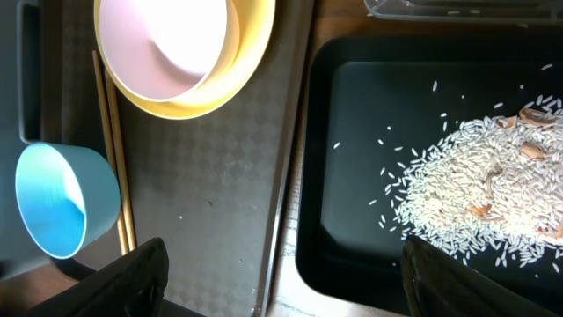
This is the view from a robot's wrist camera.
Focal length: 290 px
How far ahead of your fingertips is the blue bowl at x=67, y=188, counting only the way the gripper faces? Tell me briefly. Something like 0.219 m.
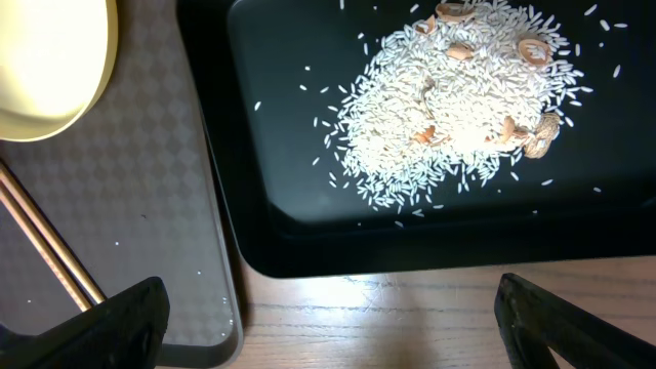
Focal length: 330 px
How far ahead of your fingertips is the black tray at x=309, y=230, counting only the way the gripper faces? Tell me briefly. Something like 0.138 m.
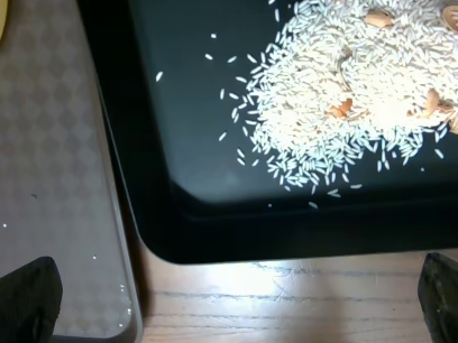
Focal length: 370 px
How far ahead of your fingertips is the black tray at x=217, y=213, counting only the way the gripper faces? Tell me briefly. Something like 0.136 m.
